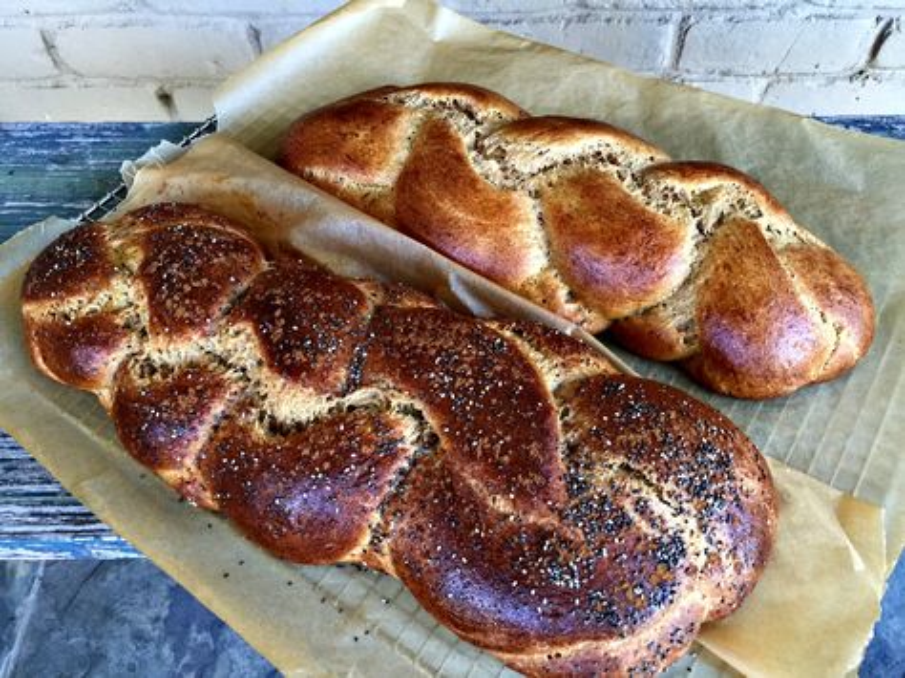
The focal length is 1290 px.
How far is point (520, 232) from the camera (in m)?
0.657
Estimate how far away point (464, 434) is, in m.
0.557
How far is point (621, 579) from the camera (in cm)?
53.5
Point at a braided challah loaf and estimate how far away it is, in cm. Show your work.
Pixel: (600, 233)
Edge pixels: (302, 119), (869, 342)
Apparent span = √((869 − 302)² + (342 − 119)²) = 609 px
Real span ≈ 31.0 cm
Distance from the camera = focal length × real span / apparent span = 1290 × 31.0 / 609 = 65.7 cm
